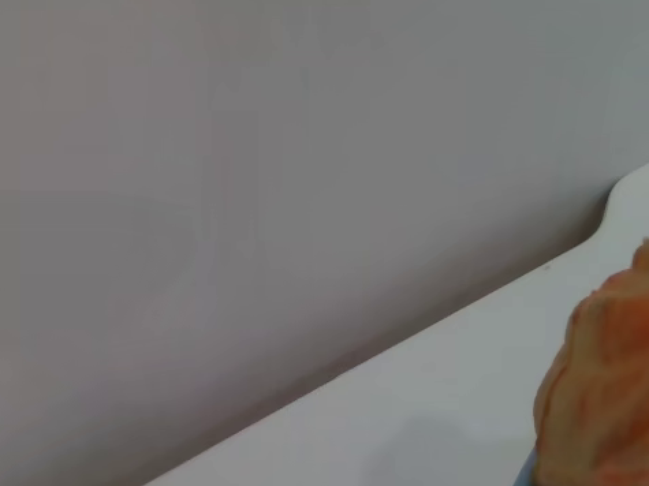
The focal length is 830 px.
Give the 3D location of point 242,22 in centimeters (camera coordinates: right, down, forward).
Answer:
(-2.5, -6.7, 25.1)

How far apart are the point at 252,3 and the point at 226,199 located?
7.3cm

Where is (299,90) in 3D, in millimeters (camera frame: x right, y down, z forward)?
(-8, -52, 282)

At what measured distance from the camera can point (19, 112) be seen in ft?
0.739

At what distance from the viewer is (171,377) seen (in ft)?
1.098

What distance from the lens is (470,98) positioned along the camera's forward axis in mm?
340

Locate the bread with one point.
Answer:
(645, 417)

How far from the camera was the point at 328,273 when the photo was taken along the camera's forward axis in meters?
0.355

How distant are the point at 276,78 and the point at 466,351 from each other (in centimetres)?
16.6

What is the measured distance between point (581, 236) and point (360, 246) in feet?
0.554

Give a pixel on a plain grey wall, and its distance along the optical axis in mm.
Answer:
(189, 138), 266 mm

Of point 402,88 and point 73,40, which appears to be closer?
point 73,40

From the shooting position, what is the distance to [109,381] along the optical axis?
1.031 feet

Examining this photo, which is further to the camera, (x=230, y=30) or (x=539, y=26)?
(x=539, y=26)

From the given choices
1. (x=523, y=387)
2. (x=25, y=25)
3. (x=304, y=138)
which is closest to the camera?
(x=25, y=25)

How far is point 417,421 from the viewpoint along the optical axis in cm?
35.0

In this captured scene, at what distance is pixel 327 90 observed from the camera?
0.289m

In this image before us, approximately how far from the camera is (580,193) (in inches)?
17.36

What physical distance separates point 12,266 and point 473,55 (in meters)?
0.187
